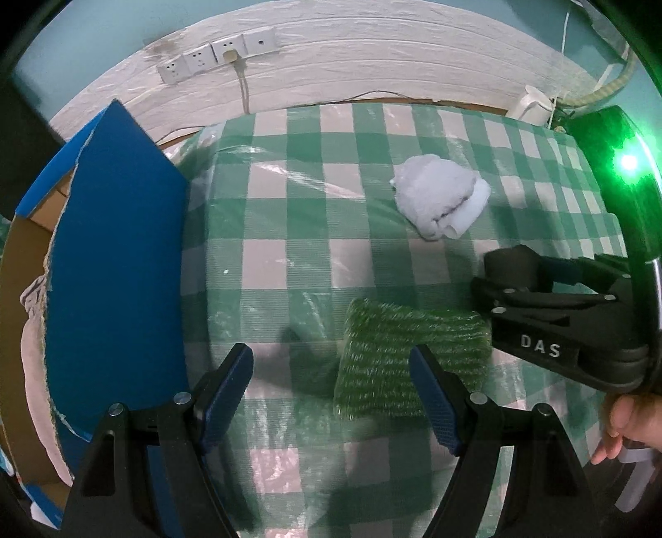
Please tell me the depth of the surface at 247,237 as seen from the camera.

16.5 cm

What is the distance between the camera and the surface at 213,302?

14.9 cm

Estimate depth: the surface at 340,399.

13.7 cm

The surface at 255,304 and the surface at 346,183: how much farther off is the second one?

3.3 cm

